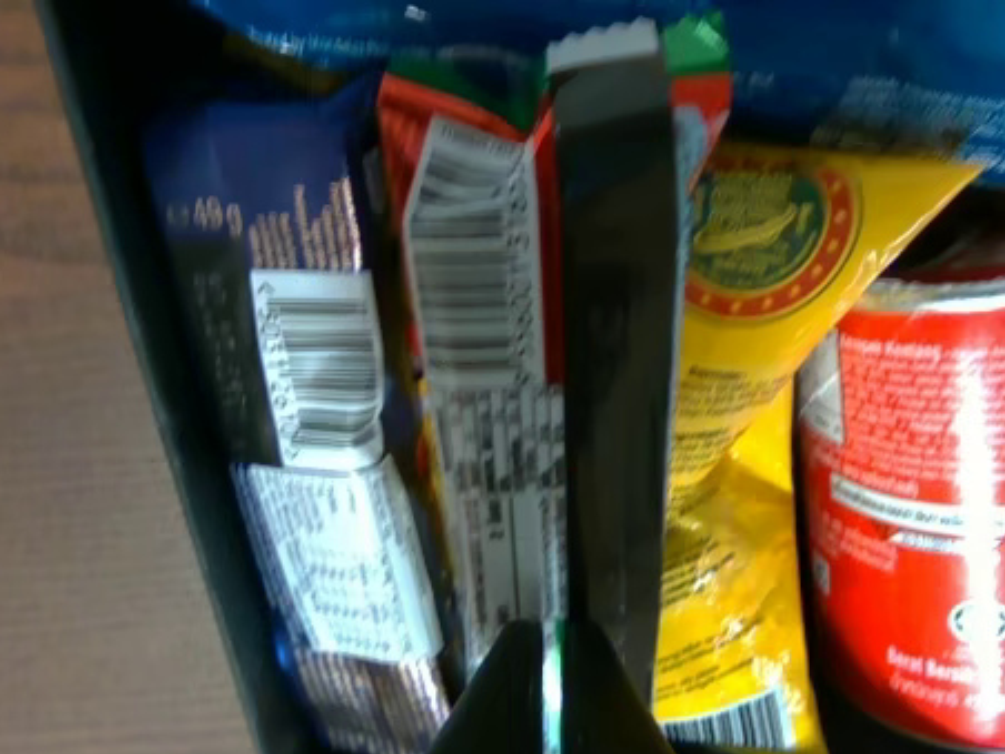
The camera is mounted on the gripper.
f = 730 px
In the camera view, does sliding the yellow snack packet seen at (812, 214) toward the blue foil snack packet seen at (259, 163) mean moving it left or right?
Left
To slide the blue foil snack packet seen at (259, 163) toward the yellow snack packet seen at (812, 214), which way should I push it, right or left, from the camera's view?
Right
